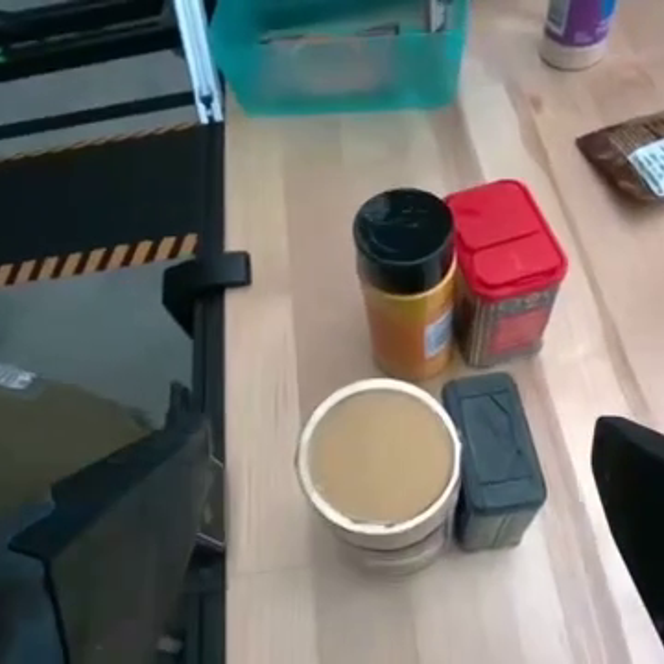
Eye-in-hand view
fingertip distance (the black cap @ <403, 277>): 156 mm
